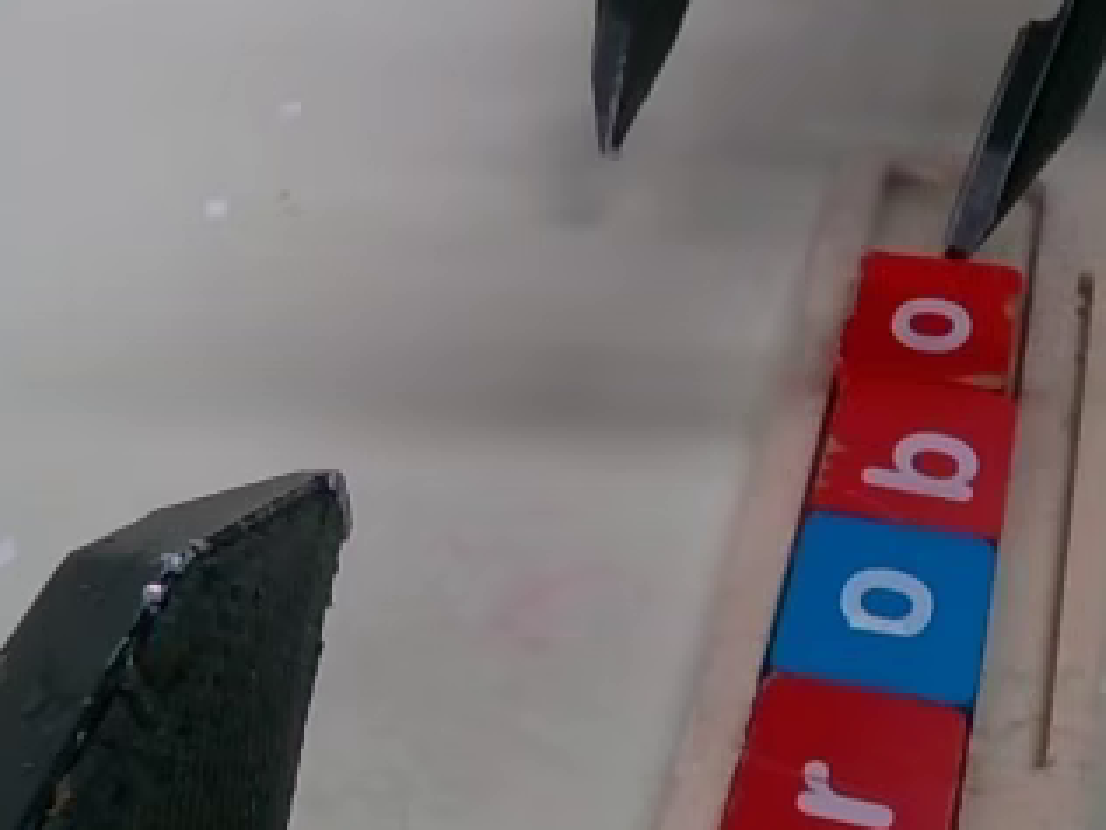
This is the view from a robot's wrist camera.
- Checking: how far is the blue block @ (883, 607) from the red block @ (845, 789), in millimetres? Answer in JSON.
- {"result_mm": 31}
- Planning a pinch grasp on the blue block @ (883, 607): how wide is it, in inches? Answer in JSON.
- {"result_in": 1.2}
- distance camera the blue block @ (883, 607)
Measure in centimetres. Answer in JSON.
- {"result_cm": 21.5}
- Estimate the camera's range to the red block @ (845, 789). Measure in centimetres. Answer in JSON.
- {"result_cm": 19.6}
